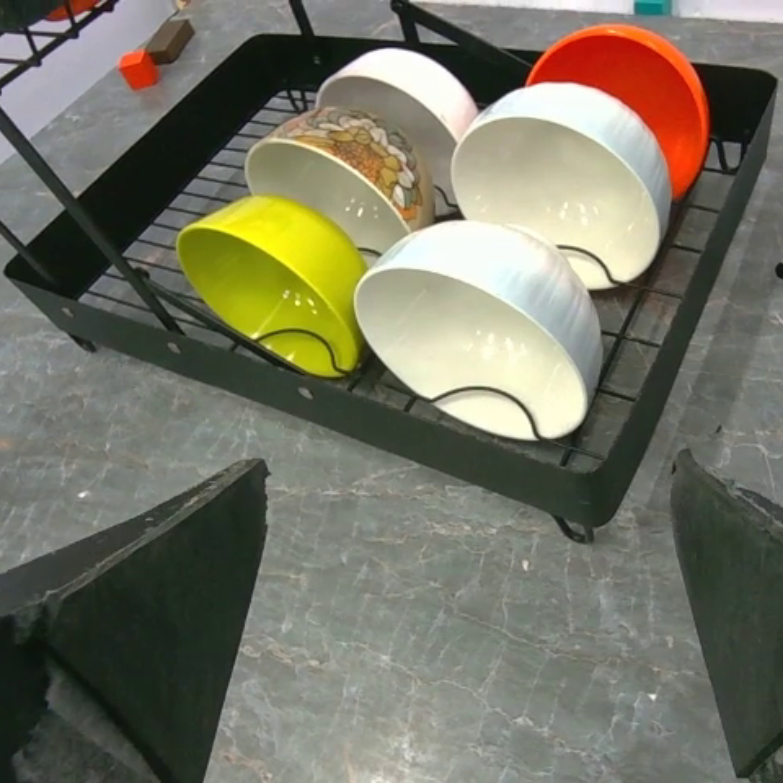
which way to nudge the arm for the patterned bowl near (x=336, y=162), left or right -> Left, I think.
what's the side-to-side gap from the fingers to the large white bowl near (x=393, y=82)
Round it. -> Approximately 4 centimetres left.
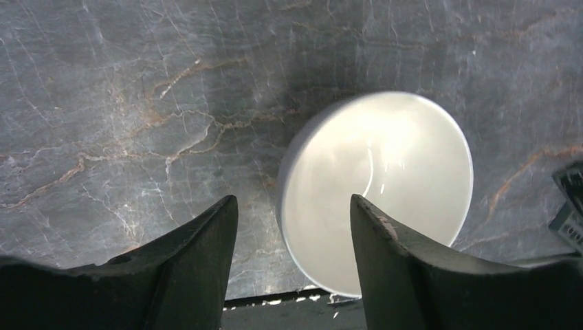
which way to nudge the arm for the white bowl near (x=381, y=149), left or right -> Right, I think.
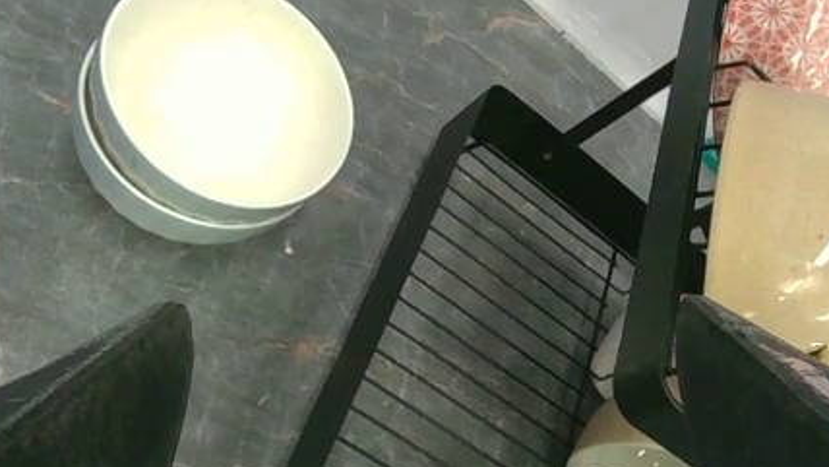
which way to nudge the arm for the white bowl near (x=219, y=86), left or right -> Left, I think.
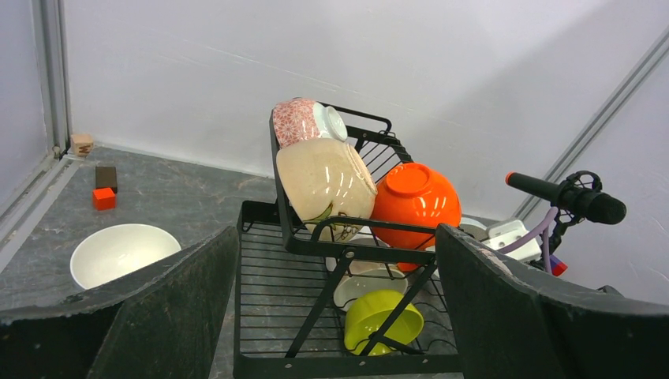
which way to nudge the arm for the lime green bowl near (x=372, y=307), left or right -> Right, I think.
